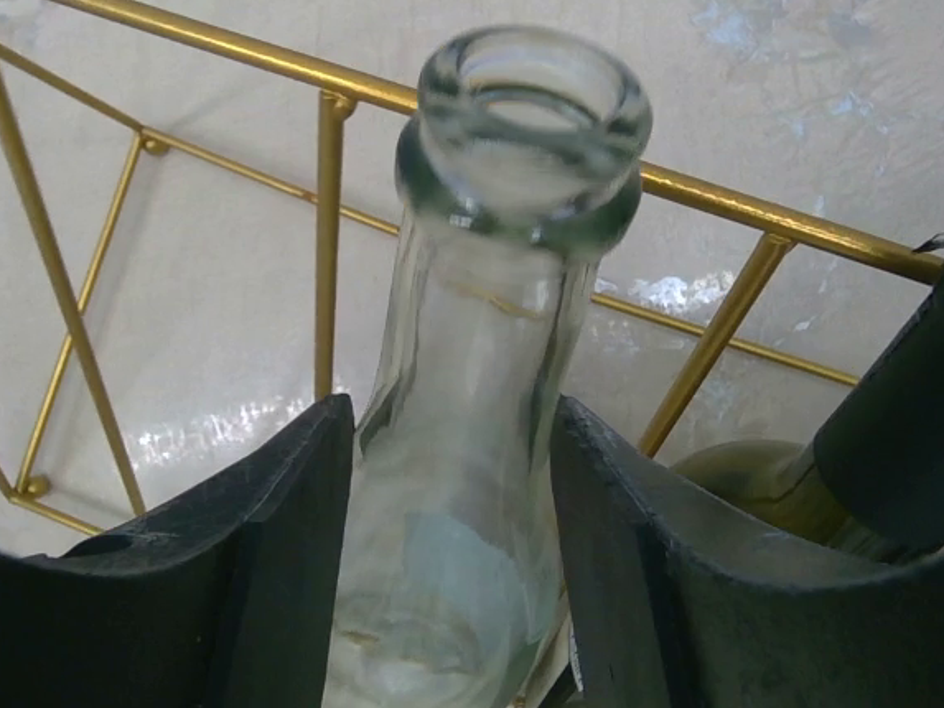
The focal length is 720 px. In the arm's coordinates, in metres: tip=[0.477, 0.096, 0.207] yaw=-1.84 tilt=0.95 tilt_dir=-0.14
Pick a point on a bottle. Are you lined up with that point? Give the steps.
Bottle: at (523, 139)
Going straight down, the gripper lands at: (451, 451)
Gap right in the image ≈ 0.018 m
Gap up in the image ≈ 0.054 m
Image right, in the arm's axes = (cos(yaw), sin(yaw)) = (cos(-1.84), sin(-1.84)) = (-0.266, -0.964)
Image up, in the arm's axes = (-sin(yaw), cos(yaw)) = (0.964, -0.266)
Move = gap right × image right + gap up × image up = 0.018 × (-0.266, -0.964) + 0.054 × (0.964, -0.266) = (0.047, -0.032) m
Target = tip + move = (0.477, 0.096) + (0.047, -0.032) = (0.524, 0.064) m
Distance to move = √(0.047² + (-0.032)²) = 0.057 m
Lined up (within 0.02 m)? 0.057 ≥ 0.02, so no
